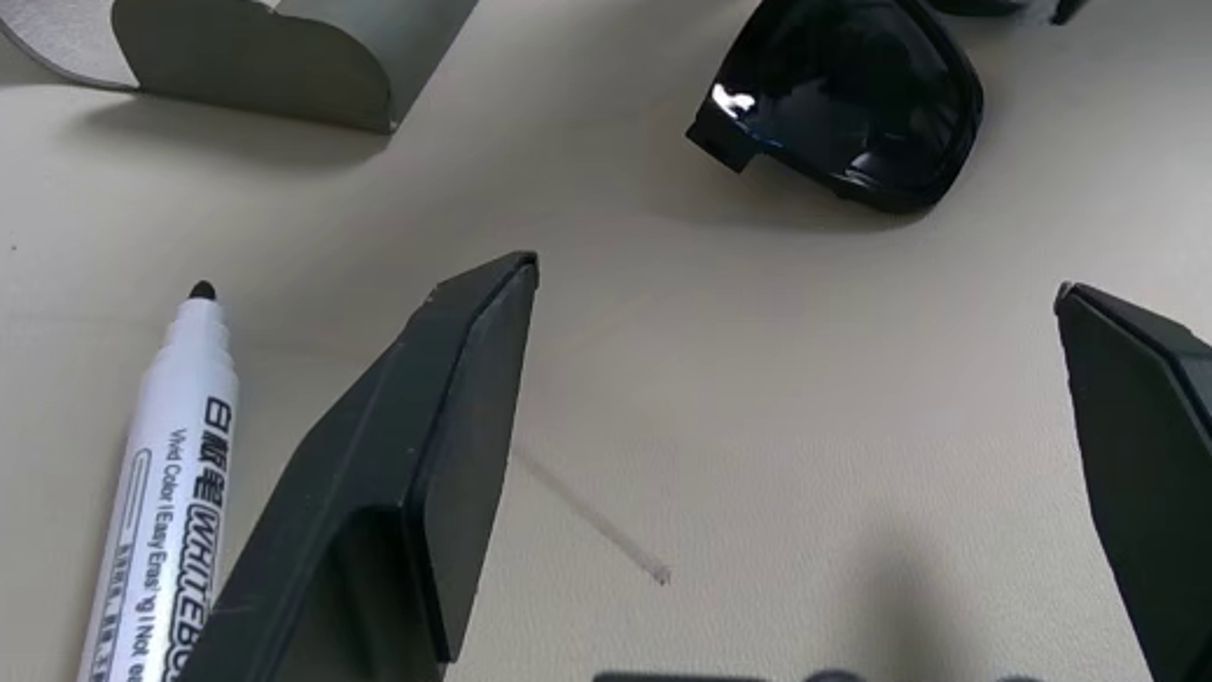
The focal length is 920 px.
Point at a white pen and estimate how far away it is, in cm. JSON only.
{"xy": [159, 571], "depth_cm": 11.8}
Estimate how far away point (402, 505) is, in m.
0.078
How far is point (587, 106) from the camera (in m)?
0.204
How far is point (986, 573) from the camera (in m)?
0.137
